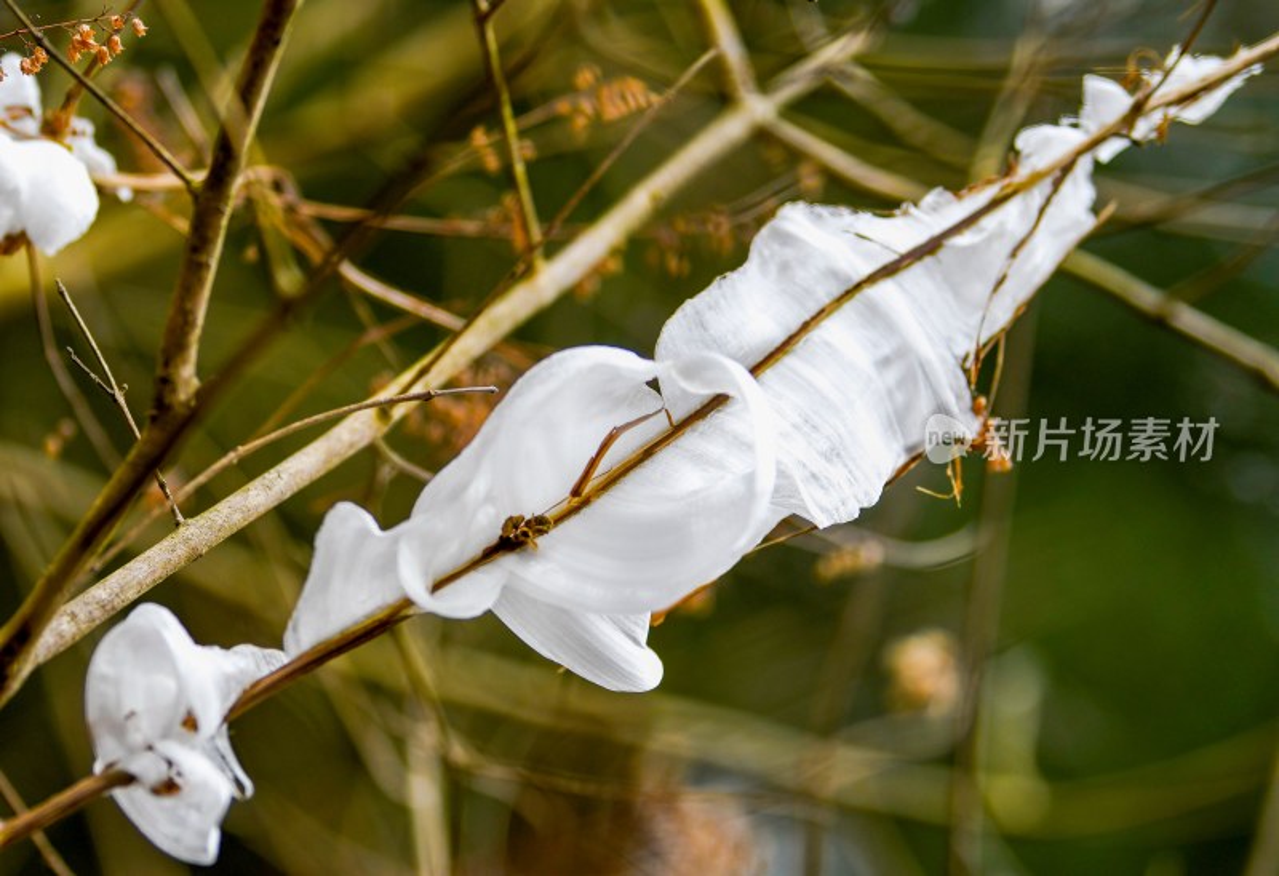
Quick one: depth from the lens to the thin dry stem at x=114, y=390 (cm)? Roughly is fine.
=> Estimated at 28cm.
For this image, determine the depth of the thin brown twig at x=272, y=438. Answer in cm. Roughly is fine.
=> Maybe 29cm.
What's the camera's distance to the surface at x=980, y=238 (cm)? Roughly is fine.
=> Depth: 31cm.
